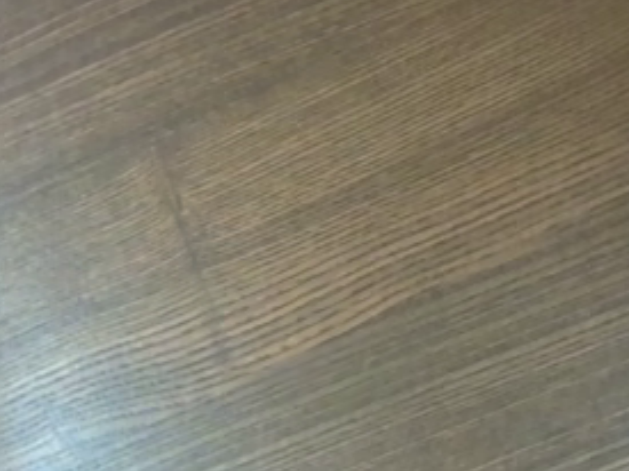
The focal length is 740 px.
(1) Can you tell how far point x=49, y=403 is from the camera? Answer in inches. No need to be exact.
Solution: 12
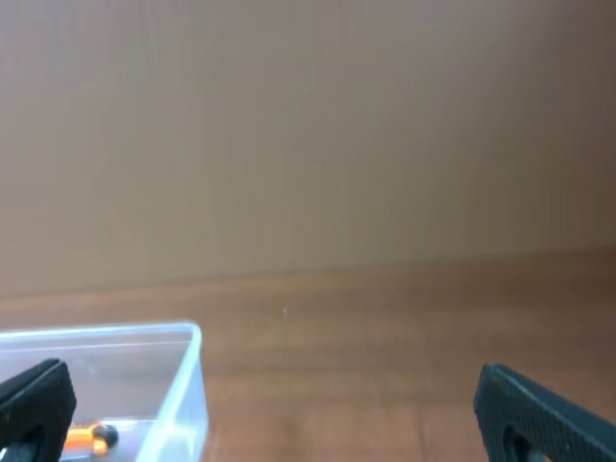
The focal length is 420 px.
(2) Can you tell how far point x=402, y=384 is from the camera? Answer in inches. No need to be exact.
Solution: 16
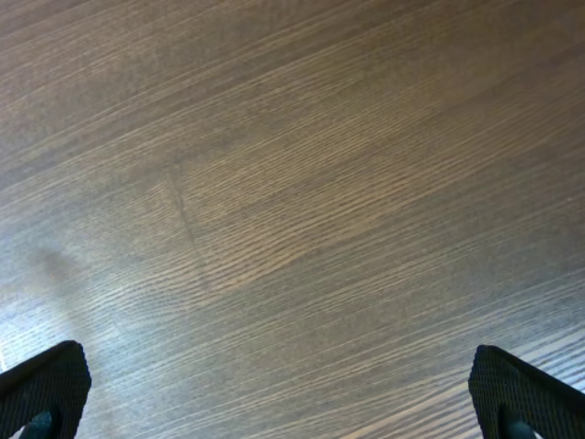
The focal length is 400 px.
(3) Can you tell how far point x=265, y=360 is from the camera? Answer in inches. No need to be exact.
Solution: 11
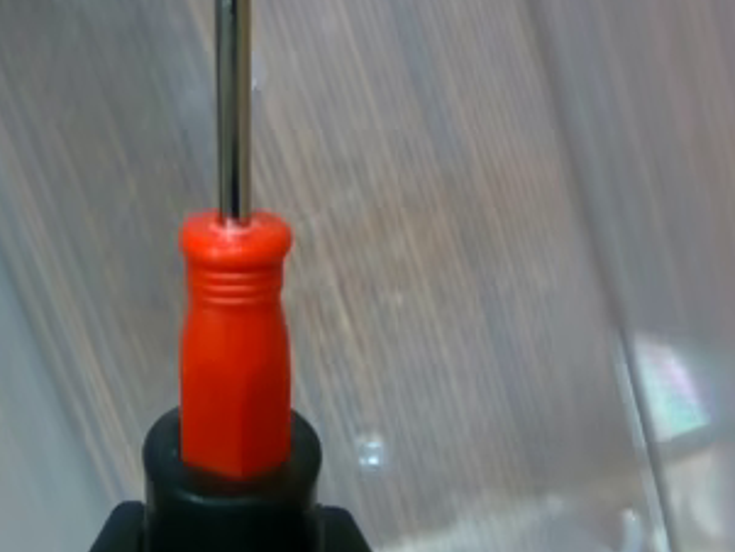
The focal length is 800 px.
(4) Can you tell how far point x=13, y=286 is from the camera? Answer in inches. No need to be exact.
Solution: 8
